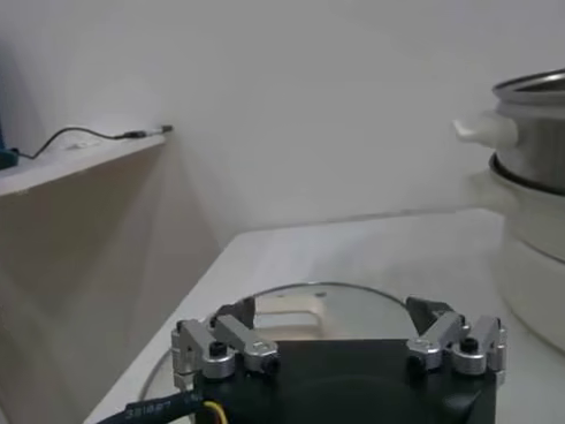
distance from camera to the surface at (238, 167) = 27.9 inches
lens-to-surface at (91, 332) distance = 36.1 inches
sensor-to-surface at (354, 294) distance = 17.6 inches
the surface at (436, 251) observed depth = 20.4 inches
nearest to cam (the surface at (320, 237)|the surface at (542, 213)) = the surface at (542, 213)
